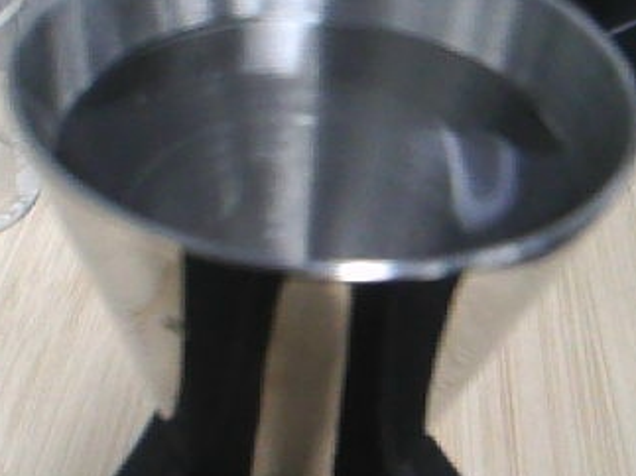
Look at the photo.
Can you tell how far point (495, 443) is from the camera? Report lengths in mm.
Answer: 211 mm
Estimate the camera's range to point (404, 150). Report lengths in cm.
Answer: 9 cm
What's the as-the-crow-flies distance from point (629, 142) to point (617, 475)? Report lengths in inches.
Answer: 6 in
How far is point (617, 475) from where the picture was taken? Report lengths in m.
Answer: 0.21 m
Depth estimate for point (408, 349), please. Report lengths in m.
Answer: 0.06 m
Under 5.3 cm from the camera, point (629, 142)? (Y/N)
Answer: N
